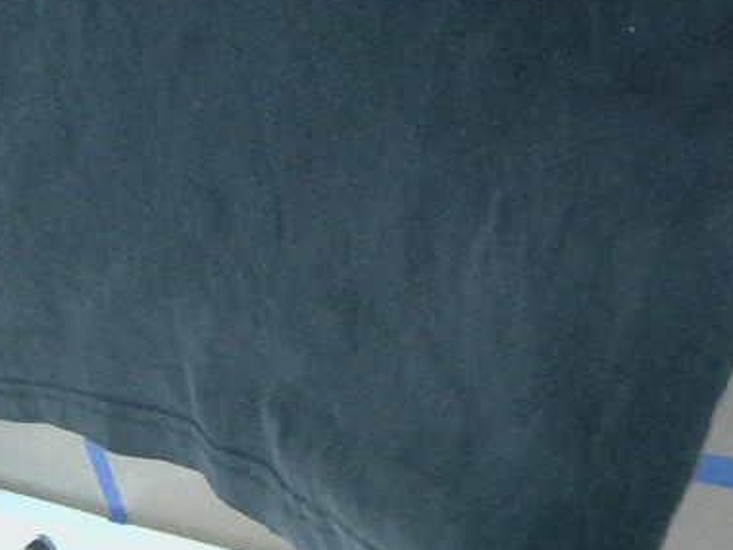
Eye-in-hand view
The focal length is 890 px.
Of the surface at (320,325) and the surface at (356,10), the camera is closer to the surface at (356,10).
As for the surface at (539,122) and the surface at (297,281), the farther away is the surface at (297,281).
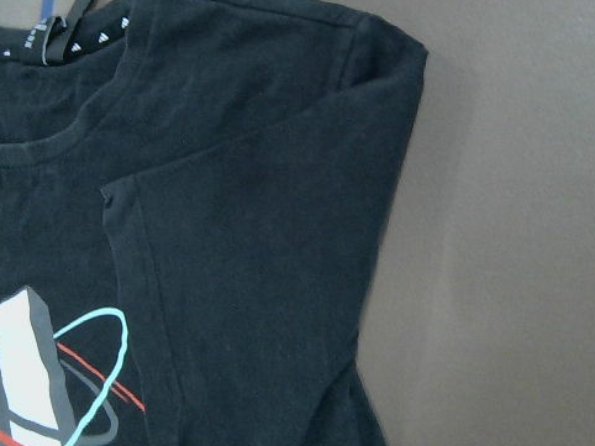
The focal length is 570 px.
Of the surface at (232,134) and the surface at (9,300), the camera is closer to the surface at (232,134).
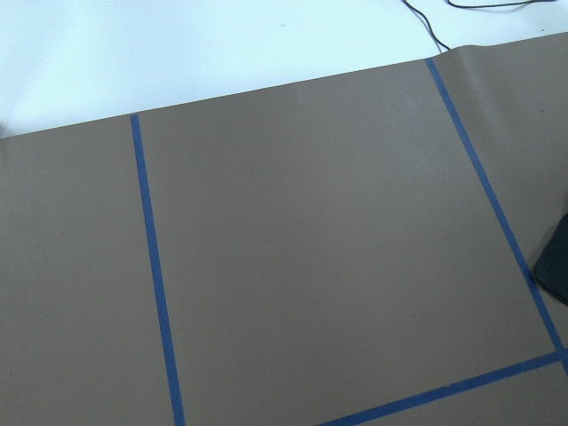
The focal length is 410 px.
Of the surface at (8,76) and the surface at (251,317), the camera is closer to the surface at (251,317).
